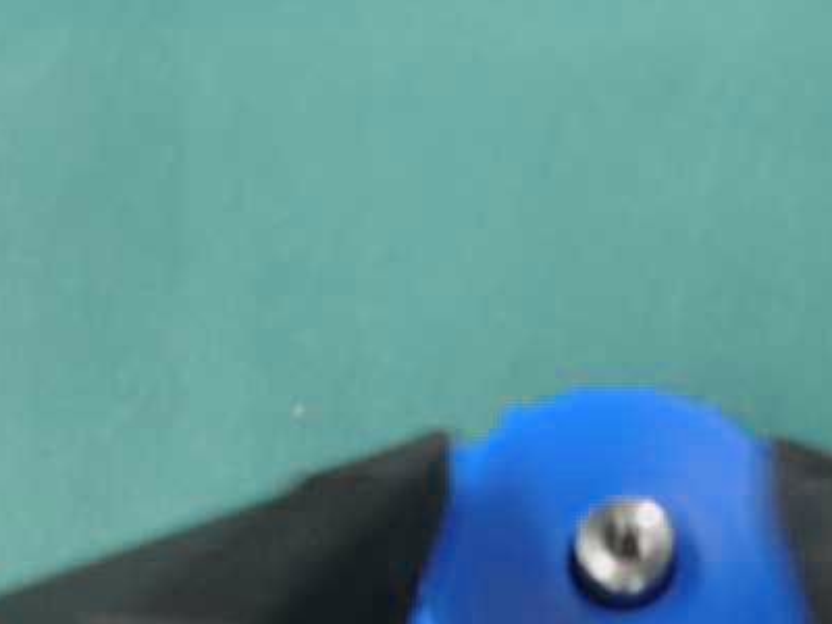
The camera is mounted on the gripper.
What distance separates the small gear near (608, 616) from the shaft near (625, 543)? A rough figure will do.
1 centimetre

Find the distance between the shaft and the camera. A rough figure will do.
17 centimetres

